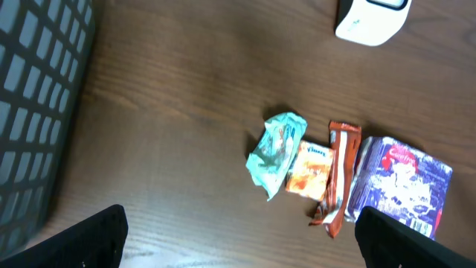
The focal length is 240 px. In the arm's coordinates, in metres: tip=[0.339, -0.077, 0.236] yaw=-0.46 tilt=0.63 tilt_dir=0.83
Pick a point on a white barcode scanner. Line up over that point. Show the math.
White barcode scanner: pixel (370, 18)
Spot straight below the gripper: (203, 184)
Offset right in the picture ≈ 0.228 m
Offset up in the picture ≈ 0.236 m
Picture right, in the arm's axes = (cos(yaw), sin(yaw)) = (cos(-0.46), sin(-0.46)) = (0.896, -0.444)
Picture up, in the arm's axes = (-sin(yaw), cos(yaw)) = (0.444, 0.896)
Move = offset right × picture right + offset up × picture up = 0.228 × (0.896, -0.444) + 0.236 × (0.444, 0.896) = (0.309, 0.110) m
Goal = tip + move = (0.339, -0.077) + (0.309, 0.110) = (0.648, 0.033) m
Length of the move = √(0.309² + 0.110²) = 0.328 m
Lined up already (within 0.02 m)? 0.328 ≥ 0.02, so no
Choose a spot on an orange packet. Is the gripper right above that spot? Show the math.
Orange packet: pixel (346, 133)
Spot straight below the gripper: (203, 184)
Offset right in the picture ≈ 0.206 m
Offset up in the picture ≈ 0.075 m
Picture right, in the arm's axes = (cos(yaw), sin(yaw)) = (cos(-0.46), sin(-0.46)) = (0.896, -0.444)
Picture up, in the arm's axes = (-sin(yaw), cos(yaw)) = (0.444, 0.896)
Move = offset right × picture right + offset up × picture up = 0.206 × (0.896, -0.444) + 0.075 × (0.444, 0.896) = (0.218, -0.024) m
Goal = tip + move = (0.339, -0.077) + (0.218, -0.024) = (0.557, -0.101) m
Length of the move = √(0.218² + (-0.024)²) = 0.219 m
Lined up (within 0.02 m)? 0.219 ≥ 0.02, so no
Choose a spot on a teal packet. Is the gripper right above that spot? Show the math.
Teal packet: pixel (270, 159)
Spot straight below the gripper: (203, 184)
Offset right in the picture ≈ 0.083 m
Offset up in the picture ≈ 0.035 m
Picture right, in the arm's axes = (cos(yaw), sin(yaw)) = (cos(-0.46), sin(-0.46)) = (0.896, -0.444)
Picture up, in the arm's axes = (-sin(yaw), cos(yaw)) = (0.444, 0.896)
Move = offset right × picture right + offset up × picture up = 0.083 × (0.896, -0.444) + 0.035 × (0.444, 0.896) = (0.090, -0.005) m
Goal = tip + move = (0.339, -0.077) + (0.090, -0.005) = (0.429, -0.082) m
Length of the move = √(0.090² + (-0.005)²) = 0.090 m
Lined up (within 0.02 m)? 0.090 ≥ 0.02, so no
